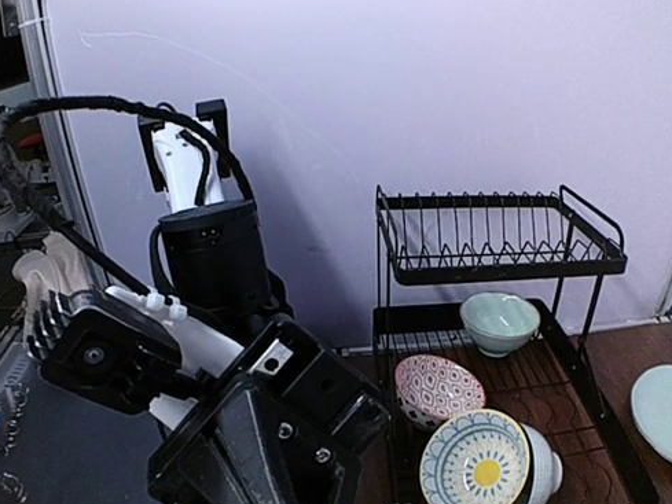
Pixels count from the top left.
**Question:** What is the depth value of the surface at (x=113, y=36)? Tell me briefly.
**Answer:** Its depth is about 507 mm.

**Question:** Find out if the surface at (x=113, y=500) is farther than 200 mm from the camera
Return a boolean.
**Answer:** True

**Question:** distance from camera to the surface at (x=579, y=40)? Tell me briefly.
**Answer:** That's 540 mm.

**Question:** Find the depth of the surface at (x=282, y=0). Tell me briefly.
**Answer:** 507 mm from the camera.

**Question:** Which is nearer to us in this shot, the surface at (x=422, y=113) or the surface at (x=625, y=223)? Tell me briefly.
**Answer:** the surface at (x=422, y=113)

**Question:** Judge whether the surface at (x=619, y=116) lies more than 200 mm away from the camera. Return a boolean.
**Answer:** True

